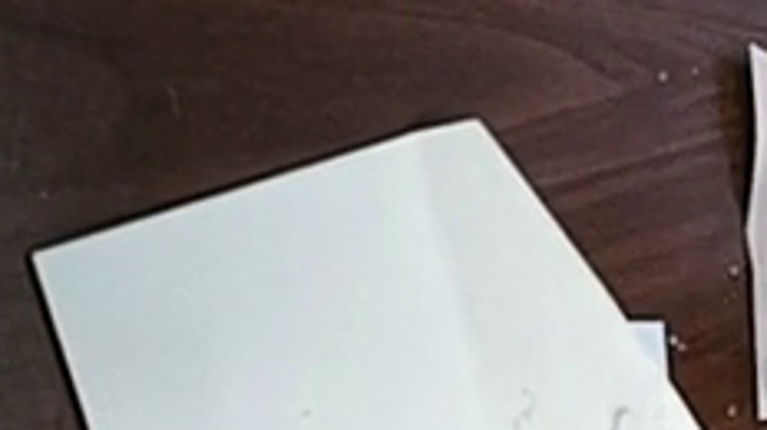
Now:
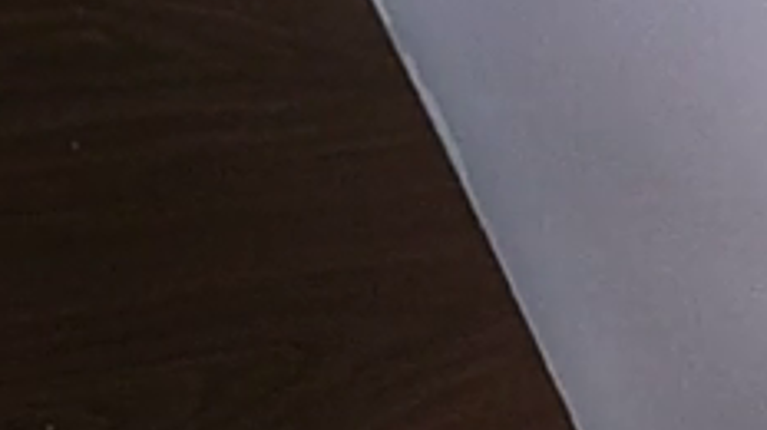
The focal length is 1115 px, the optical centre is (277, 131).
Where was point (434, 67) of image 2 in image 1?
out of view
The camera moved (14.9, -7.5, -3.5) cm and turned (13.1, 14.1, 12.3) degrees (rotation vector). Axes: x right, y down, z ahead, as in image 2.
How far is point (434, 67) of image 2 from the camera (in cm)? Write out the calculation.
Same point in image 1: out of view, so can't triangulate
Depth by eye ≈ 88.7 cm
